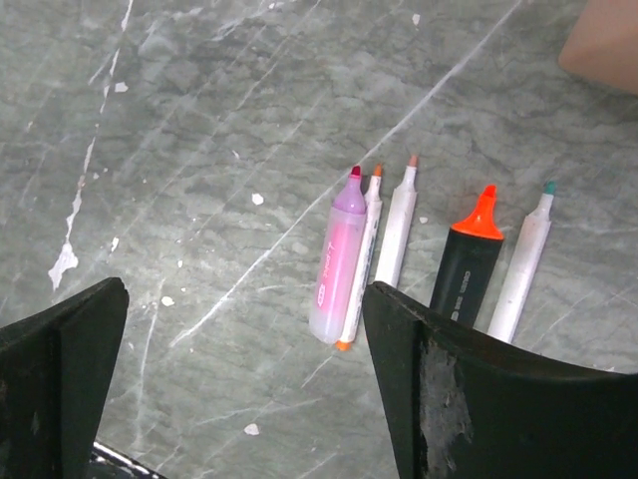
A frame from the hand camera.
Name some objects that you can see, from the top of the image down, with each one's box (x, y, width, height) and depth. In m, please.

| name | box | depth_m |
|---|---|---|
| white marker | [375, 156, 43, 131] | 0.240 |
| white marker | [336, 165, 46, 186] | 0.243 |
| pink highlighter | [309, 166, 58, 178] | 0.239 |
| white marker | [487, 182, 68, 161] | 0.227 |
| black orange highlighter | [430, 185, 73, 142] | 0.229 |

